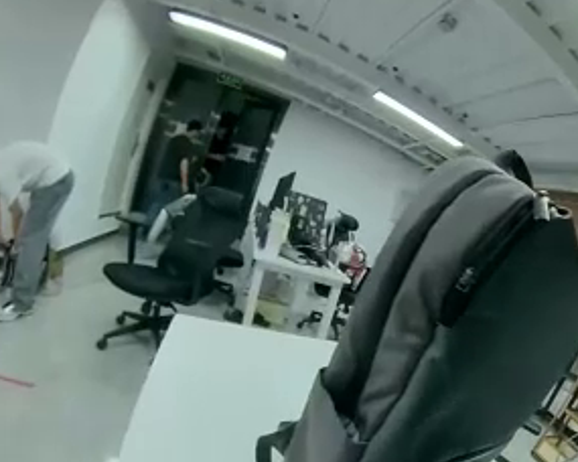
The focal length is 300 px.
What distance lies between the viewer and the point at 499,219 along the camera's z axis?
161 millimetres

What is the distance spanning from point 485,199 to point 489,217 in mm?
17

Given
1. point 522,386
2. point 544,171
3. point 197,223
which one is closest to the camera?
point 522,386

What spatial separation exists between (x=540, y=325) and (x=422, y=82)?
3.90 m

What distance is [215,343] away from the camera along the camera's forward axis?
2.238 ft

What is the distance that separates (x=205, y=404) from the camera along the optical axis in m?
0.46

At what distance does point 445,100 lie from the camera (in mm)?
3500

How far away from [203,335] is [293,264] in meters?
1.29

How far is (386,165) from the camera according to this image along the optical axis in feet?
17.33

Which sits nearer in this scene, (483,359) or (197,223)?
(483,359)

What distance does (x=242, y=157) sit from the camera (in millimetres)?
5332

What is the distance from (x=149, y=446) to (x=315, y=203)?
172.3 cm

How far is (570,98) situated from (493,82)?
30.41 inches

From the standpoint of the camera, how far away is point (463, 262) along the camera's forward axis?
0.553 feet

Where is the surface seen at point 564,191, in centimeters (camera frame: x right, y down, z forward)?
(321.0, -75.3, 286.2)

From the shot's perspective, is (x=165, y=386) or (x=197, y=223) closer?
(x=165, y=386)

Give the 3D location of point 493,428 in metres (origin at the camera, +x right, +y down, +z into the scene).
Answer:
(0.195, 0.195, 0.215)

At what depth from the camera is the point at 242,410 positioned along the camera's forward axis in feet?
1.51

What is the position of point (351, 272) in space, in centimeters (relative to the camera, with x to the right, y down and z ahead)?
(59.4, 39.2, 300.1)

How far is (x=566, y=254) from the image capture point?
0.486ft

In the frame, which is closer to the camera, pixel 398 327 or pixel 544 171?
pixel 398 327

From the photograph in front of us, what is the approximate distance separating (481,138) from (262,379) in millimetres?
4397

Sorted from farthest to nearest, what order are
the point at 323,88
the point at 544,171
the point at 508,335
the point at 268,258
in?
the point at 323,88 → the point at 544,171 → the point at 268,258 → the point at 508,335
